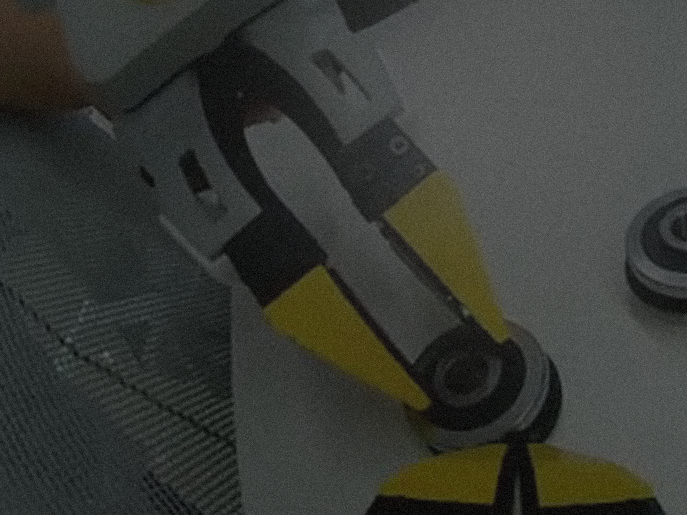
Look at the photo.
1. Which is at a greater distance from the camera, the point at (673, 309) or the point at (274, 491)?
I'd go with the point at (274, 491).
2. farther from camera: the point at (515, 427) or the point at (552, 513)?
the point at (515, 427)
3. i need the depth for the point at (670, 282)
It's about 11.7 cm away.
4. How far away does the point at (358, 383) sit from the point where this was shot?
About 18.1 cm from the camera.
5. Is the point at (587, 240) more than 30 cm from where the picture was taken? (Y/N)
N
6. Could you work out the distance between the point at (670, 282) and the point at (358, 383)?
Just about 10.9 cm.
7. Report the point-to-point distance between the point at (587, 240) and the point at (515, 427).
About 8.0 cm, straight-line.
